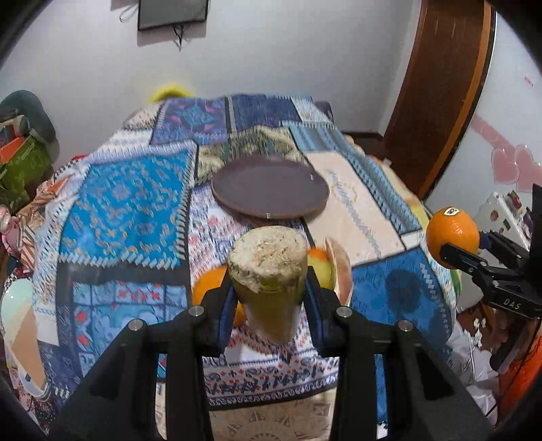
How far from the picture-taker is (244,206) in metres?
0.29

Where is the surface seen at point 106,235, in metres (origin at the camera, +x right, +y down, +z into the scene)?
(-0.235, 0.023, 0.228)

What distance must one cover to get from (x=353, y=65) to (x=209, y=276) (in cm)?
187.5

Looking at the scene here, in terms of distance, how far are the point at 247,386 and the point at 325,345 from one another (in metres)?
0.14

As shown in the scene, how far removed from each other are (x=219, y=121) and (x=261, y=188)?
30.0 centimetres

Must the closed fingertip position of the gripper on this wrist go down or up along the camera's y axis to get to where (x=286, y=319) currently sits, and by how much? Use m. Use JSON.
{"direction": "down", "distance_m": 0.021}

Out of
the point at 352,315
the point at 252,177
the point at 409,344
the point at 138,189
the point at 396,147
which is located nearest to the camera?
the point at 409,344

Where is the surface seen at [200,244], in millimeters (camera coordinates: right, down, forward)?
(-92, 33, 257)

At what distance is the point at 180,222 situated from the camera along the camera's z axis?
27.4cm

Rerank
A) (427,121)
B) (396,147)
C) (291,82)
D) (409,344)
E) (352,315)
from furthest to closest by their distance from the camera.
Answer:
(396,147)
(427,121)
(291,82)
(352,315)
(409,344)

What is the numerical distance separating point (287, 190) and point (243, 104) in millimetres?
395

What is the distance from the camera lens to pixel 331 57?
119.4 centimetres

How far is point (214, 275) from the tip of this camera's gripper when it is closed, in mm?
88

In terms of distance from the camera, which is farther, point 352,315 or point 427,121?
point 427,121

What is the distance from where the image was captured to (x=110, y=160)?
0.35 meters

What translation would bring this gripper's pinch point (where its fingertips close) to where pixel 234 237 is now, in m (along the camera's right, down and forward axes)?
(-0.049, -0.010, 0.145)

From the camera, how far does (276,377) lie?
0.16m

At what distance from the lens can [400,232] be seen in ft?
1.05

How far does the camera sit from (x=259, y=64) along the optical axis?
1.09m

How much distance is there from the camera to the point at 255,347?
0.18 metres

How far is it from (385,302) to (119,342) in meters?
0.28

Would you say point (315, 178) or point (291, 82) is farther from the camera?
point (291, 82)

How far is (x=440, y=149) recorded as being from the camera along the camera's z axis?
4.417ft

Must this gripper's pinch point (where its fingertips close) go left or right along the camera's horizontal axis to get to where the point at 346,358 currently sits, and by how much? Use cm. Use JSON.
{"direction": "right", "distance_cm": 2.4}

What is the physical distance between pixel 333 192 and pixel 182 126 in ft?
1.24

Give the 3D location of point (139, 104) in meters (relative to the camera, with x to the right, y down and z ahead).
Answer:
(-0.817, -0.706, 0.956)
